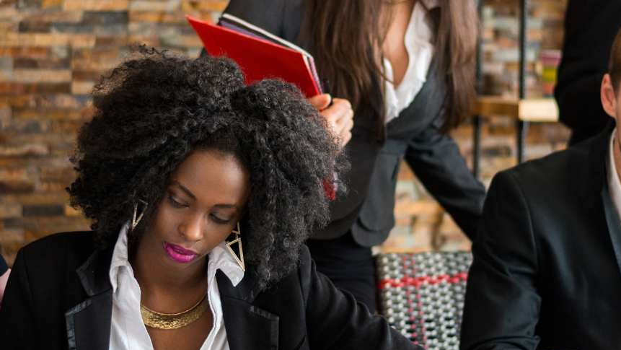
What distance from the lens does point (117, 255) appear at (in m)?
1.76

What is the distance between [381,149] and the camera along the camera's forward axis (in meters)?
2.50

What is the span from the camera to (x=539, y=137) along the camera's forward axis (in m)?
4.30

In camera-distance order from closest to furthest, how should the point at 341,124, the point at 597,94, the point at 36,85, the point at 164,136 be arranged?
1. the point at 164,136
2. the point at 341,124
3. the point at 597,94
4. the point at 36,85

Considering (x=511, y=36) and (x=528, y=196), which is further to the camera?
(x=511, y=36)

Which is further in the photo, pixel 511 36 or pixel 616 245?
pixel 511 36

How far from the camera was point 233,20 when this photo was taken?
2239 mm

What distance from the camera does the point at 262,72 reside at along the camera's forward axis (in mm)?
2157

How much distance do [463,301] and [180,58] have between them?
810 millimetres

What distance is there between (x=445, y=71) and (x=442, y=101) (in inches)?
2.8

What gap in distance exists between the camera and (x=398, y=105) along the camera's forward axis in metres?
2.49

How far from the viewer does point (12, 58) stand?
3.54 metres

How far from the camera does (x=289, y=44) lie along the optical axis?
2.10 meters

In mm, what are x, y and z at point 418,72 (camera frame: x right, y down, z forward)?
(228, -216, 2515)

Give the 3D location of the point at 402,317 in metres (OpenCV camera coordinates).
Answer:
(0.18, 0.28, 2.34)

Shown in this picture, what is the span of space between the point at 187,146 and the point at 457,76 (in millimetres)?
959

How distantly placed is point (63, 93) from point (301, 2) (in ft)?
4.51

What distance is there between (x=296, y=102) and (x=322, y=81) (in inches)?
23.1

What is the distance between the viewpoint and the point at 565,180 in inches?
80.6

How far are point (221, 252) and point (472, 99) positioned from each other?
1.01m

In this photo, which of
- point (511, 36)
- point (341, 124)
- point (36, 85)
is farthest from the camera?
point (511, 36)

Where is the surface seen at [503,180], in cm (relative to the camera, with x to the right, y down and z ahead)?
(33, 1, 203)

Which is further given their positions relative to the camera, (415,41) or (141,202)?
(415,41)
